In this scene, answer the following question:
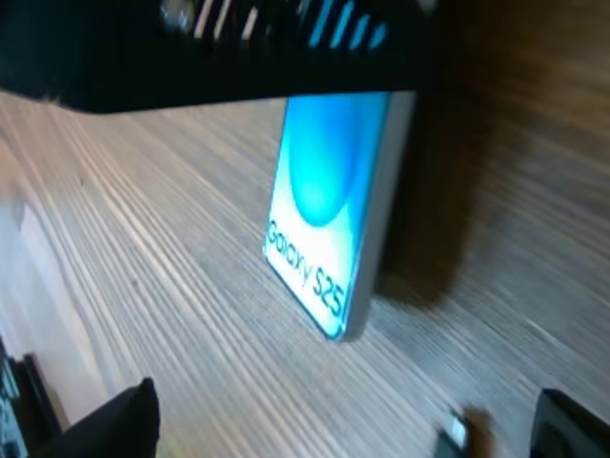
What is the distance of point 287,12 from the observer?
0.104 meters

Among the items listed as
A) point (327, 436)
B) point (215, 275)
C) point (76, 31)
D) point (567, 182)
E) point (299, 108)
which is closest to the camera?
point (76, 31)

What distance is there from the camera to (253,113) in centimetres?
22.4

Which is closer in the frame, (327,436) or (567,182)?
(567,182)

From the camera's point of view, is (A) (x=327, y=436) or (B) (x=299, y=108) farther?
(A) (x=327, y=436)

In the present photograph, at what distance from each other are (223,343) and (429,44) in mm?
167

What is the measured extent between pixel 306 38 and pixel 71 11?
44 millimetres

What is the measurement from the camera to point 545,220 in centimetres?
13.0

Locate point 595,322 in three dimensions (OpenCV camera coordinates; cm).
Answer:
(6.5, 2.1, 12.2)

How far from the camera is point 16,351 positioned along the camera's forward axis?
55.6 centimetres

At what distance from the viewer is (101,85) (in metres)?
0.085

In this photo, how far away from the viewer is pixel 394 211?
0.167 m

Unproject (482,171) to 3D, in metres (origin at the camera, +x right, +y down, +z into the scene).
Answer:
(0.046, -0.015, 0.142)

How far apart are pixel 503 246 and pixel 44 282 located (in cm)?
42.3

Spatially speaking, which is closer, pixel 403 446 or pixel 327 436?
pixel 403 446

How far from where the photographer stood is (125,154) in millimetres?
327

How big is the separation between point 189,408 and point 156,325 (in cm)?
4.9

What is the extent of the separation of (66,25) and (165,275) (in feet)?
0.728

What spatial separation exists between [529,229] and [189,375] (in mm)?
194

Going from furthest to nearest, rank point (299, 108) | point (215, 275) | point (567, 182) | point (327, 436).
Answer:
1. point (215, 275)
2. point (327, 436)
3. point (299, 108)
4. point (567, 182)

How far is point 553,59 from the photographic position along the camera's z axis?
126 mm

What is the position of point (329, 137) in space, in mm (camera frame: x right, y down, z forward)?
(7, -25, 150)

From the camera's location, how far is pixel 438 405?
0.158 meters
